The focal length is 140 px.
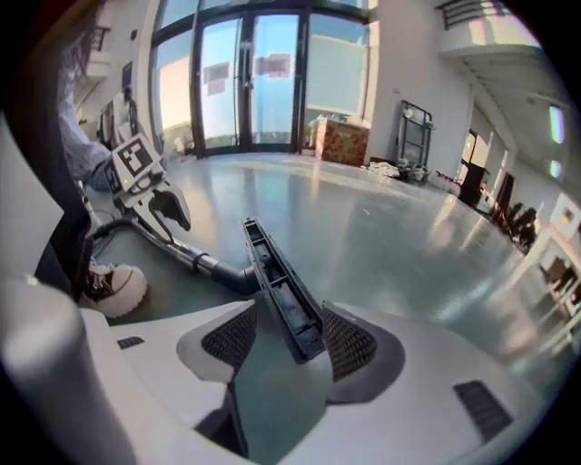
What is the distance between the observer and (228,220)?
0.401m

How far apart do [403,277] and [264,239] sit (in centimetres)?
30.4

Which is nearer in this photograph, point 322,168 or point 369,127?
point 322,168

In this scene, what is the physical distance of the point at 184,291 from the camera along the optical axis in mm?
213

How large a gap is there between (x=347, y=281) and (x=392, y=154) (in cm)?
239.9

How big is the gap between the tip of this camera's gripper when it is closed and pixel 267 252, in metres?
0.077

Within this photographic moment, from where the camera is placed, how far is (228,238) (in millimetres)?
336

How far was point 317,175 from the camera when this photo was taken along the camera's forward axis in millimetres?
882

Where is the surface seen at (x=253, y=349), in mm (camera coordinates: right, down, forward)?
(-47, 153, 155)

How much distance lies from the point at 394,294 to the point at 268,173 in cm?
93.7

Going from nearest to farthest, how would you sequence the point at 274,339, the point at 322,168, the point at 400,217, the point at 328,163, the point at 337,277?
the point at 274,339
the point at 337,277
the point at 400,217
the point at 322,168
the point at 328,163

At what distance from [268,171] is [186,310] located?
0.954 m

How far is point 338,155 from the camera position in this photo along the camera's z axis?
1562mm

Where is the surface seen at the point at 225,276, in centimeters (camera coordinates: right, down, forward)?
(-10.0, 6.3, 20.5)

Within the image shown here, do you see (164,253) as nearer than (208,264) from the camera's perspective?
No

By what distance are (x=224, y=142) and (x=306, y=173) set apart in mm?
1827

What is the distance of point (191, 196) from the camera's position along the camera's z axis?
563 mm

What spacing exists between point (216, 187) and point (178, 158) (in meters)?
2.178

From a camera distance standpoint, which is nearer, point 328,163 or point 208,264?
point 208,264

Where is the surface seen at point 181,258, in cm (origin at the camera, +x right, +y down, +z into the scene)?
(-21.5, 4.3, 23.5)

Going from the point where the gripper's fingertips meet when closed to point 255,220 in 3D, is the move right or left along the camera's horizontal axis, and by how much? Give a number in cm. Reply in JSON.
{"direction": "left", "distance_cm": 5.5}

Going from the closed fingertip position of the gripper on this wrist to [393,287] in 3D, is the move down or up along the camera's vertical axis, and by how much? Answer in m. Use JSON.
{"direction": "down", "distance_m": 0.049}

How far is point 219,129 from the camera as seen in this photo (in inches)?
67.26

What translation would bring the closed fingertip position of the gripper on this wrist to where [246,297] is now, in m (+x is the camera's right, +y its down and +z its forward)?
(-0.063, 0.048, 0.109)

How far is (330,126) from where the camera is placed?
4.421 ft

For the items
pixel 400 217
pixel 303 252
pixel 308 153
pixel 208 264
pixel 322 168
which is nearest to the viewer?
pixel 208 264

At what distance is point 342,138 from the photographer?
4.675 ft
